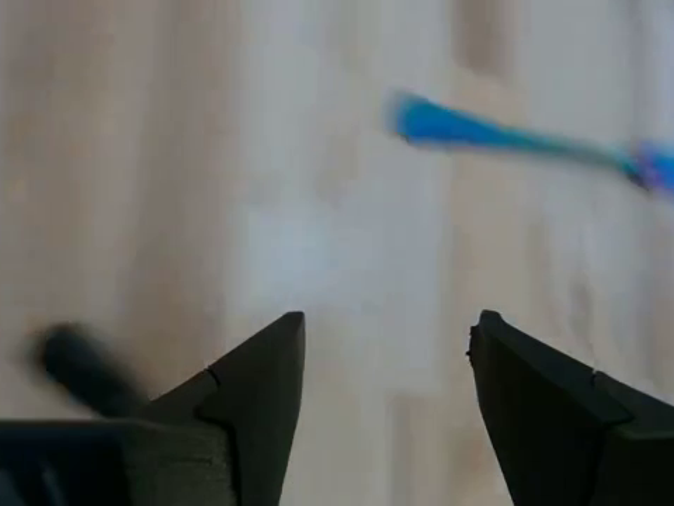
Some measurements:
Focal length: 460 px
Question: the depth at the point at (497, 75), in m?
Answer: 0.22 m.

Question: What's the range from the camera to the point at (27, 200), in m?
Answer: 0.15 m.

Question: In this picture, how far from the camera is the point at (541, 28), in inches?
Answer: 9 in.

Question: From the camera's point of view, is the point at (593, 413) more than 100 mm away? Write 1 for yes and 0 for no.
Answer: 0

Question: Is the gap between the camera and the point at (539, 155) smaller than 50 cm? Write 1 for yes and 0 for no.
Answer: 1

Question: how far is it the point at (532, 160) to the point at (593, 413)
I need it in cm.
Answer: 19 cm.

